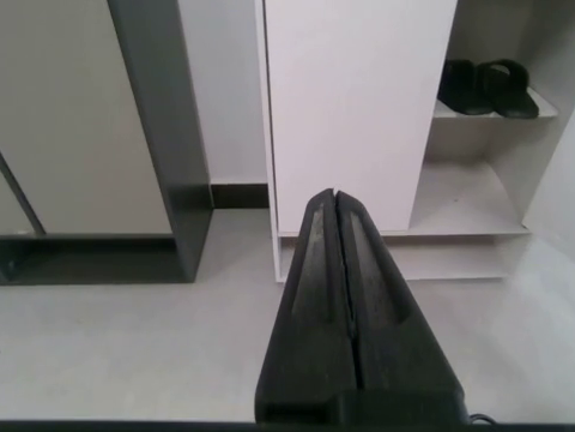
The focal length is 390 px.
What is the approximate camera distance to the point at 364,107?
561 millimetres

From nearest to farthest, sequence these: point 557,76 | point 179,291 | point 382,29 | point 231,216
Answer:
point 382,29, point 557,76, point 179,291, point 231,216

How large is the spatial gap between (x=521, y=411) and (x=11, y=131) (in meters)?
0.871

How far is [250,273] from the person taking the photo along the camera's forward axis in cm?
83.1

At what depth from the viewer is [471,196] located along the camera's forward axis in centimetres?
77.9

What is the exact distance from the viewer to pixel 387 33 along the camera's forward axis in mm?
498

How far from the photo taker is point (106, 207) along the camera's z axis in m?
0.683

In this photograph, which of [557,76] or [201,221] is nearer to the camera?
[557,76]

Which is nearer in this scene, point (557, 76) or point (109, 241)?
point (557, 76)

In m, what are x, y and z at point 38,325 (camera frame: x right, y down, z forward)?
(-0.458, 0.202, 0.752)

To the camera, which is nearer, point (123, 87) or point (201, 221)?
point (123, 87)

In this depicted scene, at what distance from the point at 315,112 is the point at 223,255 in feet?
1.365

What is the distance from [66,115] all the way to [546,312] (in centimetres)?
87.3

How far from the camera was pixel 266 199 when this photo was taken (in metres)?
0.978

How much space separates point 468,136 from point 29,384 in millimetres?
943

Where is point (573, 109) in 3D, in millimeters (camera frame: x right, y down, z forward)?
(417, -155, 573)

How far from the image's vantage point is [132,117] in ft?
1.896

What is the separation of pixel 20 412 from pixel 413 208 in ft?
2.422

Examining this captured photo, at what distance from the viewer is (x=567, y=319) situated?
71.7 cm

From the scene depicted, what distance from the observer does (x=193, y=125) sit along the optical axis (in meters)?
0.826

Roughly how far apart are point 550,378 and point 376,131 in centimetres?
49.5

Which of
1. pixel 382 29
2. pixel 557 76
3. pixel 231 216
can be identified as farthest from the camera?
pixel 231 216

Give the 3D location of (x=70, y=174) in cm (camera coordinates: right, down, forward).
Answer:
(-34.2, -6.5, 64.3)
